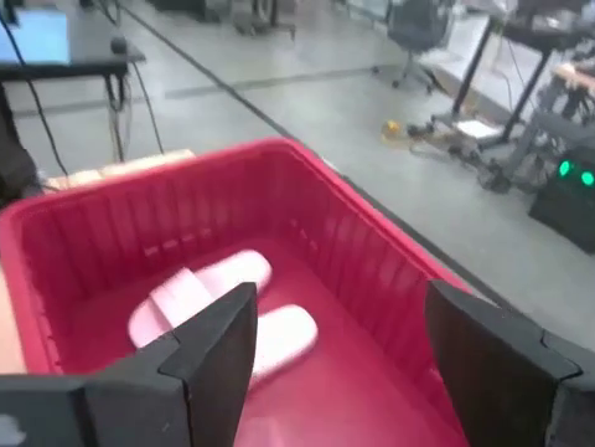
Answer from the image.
Depth of the spot at pixel x=465, y=90 from the viewer? In cm, please. Reply in plain English.

343 cm, roughly.

Estimate how far from the lens the spot at pixel x=238, y=330 is. In cm, please. Reply in plain English.

It's 8 cm away.

Give me the direct distance from the spot at pixel x=242, y=342 to the spot at pixel x=320, y=356. In cm, please. Reply in plain English.

Roughly 56 cm in a straight line.

Where along the depth axis is the spot at pixel x=491, y=219, counting from the camera? In cm, please. Reply in plain English.

It's about 259 cm away.

distance the spot at pixel x=484, y=121 and the spot at pixel x=475, y=205
In cm, please. Reply in plain English.

~117 cm

